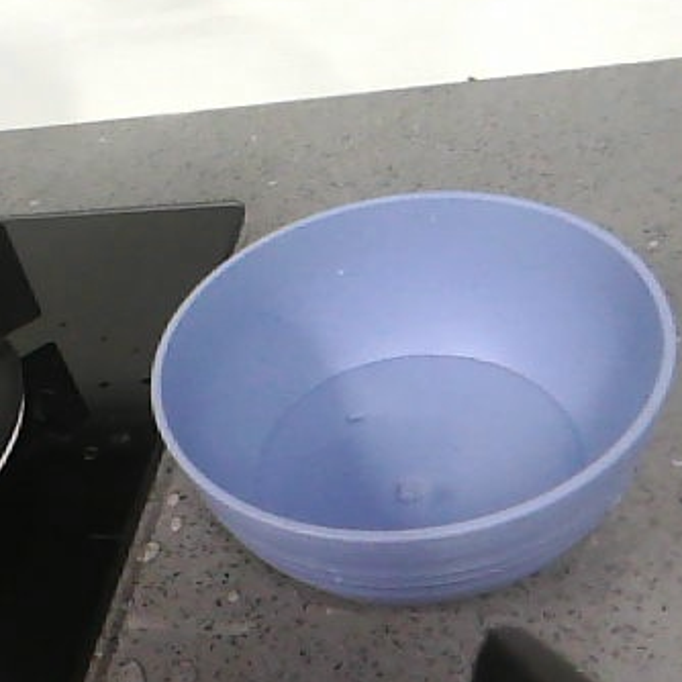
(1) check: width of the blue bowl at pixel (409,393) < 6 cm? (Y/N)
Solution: N
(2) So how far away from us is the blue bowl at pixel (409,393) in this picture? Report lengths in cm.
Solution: 35.7 cm
